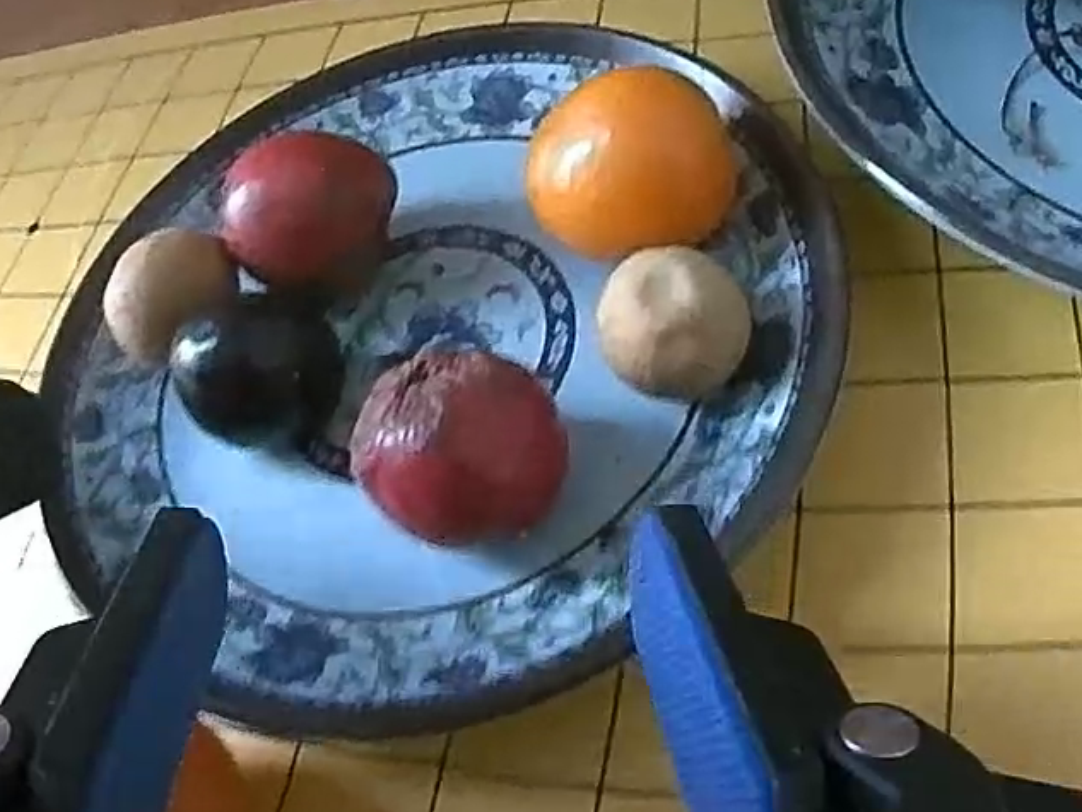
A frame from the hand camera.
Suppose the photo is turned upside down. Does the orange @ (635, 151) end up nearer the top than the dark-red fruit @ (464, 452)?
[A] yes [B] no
[B]
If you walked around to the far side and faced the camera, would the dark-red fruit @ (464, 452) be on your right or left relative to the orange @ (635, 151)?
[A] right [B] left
[A]
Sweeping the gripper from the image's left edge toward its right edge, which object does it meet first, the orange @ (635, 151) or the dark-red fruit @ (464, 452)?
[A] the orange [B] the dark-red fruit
[B]
